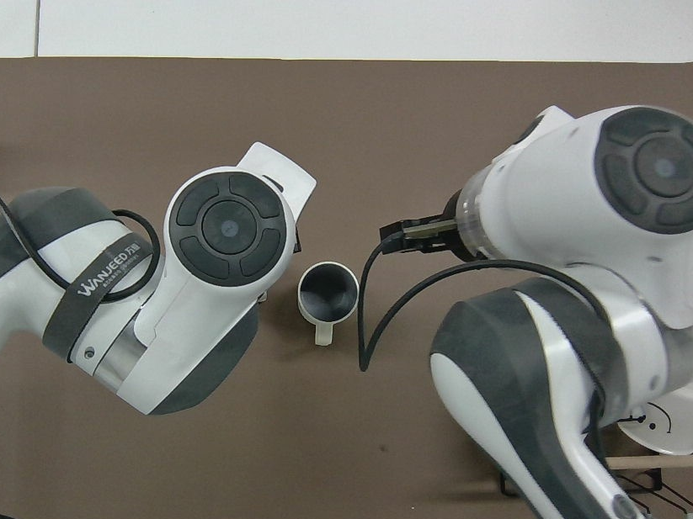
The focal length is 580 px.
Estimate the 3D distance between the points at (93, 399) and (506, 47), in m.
0.832
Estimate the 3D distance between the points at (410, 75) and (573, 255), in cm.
63.4
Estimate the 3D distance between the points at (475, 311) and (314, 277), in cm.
51.7
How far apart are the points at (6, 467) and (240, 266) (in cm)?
65.6
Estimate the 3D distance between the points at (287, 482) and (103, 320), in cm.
54.6
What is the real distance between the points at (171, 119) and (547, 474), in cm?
75.1
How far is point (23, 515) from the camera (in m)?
0.809
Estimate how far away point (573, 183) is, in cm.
31.0
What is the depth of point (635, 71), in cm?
89.3
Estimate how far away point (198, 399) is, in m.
0.388
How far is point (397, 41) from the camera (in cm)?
90.7
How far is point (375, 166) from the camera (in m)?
0.881
